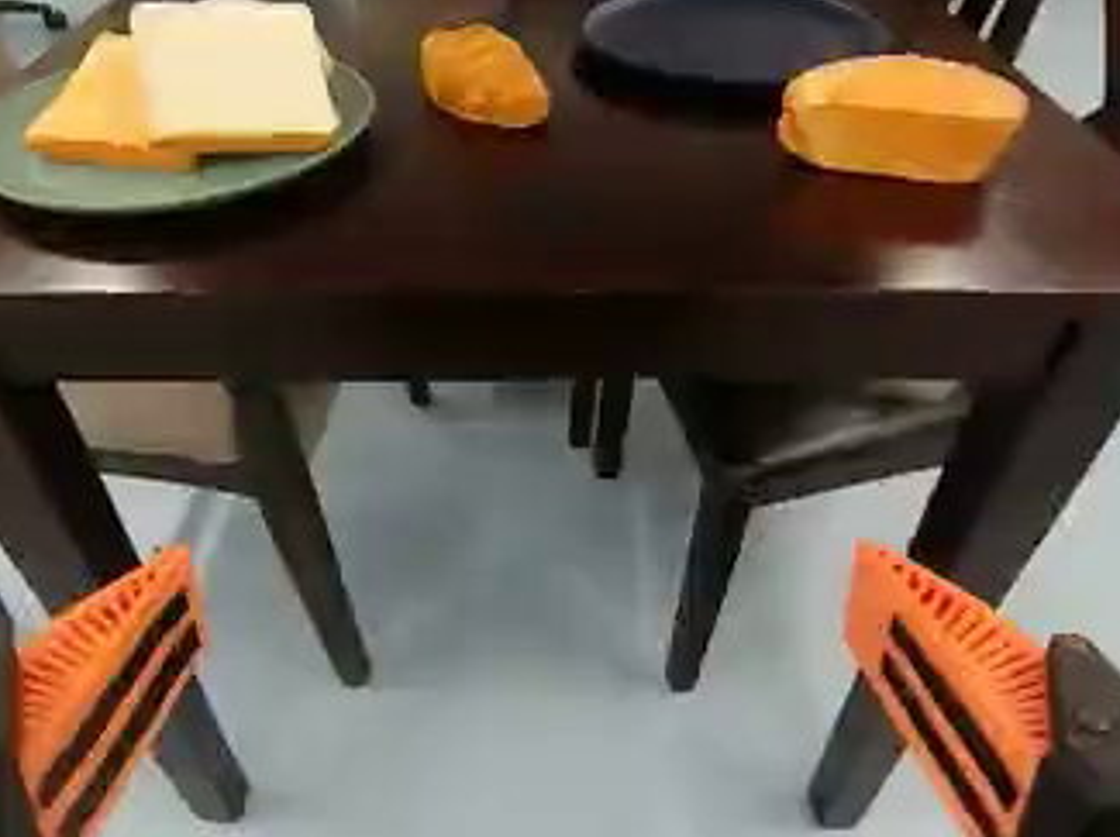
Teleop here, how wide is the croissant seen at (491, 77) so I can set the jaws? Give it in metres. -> 0.09 metres
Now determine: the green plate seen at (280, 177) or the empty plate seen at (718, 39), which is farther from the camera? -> The empty plate
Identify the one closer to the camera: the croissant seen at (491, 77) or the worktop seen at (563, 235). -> The worktop
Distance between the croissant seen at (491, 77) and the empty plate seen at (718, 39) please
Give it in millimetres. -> 243 millimetres
